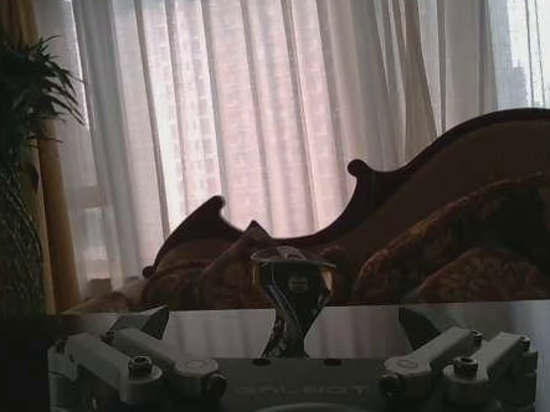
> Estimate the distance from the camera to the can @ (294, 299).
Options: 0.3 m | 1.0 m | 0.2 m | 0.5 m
0.3 m
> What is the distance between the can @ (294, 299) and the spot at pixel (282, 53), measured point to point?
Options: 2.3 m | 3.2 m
2.3 m
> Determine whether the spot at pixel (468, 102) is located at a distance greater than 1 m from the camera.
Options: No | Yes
Yes
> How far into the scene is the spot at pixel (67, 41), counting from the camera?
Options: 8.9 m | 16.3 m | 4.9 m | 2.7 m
2.7 m
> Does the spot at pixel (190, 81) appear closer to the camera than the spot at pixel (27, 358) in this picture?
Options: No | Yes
No
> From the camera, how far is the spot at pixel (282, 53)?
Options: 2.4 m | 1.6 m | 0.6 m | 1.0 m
2.4 m
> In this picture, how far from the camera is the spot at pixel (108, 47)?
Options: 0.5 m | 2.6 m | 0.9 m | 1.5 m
2.6 m
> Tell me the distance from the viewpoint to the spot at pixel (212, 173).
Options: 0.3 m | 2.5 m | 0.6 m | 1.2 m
2.5 m
